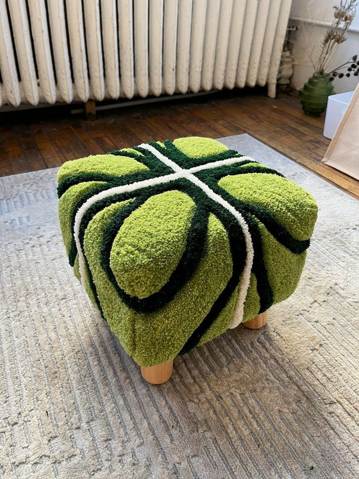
Tell me the distance from the viewpoint to the green ceramic vase near (315, 95). (Unit: centimetres)
Answer: The depth of the green ceramic vase near (315, 95) is 210.7 cm.
In this picture, how far from the camera is the green tufted ottoman near (182, 242)? (Unit: centimetres)
Answer: The green tufted ottoman near (182, 242) is at a depth of 91.1 cm.
The wooden ottoman leg near (157, 372) — depth? (Unit: centimetres)
Answer: The estimated depth of the wooden ottoman leg near (157, 372) from the camera is 102.9 cm.
How do the white planter box near (335, 112) and point (246, 190) compare, which is closer to the camera?
Answer: When the white planter box near (335, 112) and point (246, 190) are compared by distance to the camera, the closer is point (246, 190).
Between point (167, 322) and point (25, 186), which is nearer the lens?
Answer: In this photo, of point (25, 186) and point (167, 322), the one closer to the camera is point (167, 322).
What's the camera depth reading for point (249, 294)? (Unit: centimetres)
Answer: Seen from the camera, point (249, 294) lies at a depth of 100.3 cm.
how far away is the white planter box near (335, 112) from the wooden ottoman leg near (157, 372)
(Unit: centimetres)
Answer: Going straight from the wooden ottoman leg near (157, 372) to the white planter box near (335, 112) covers 116.5 cm.
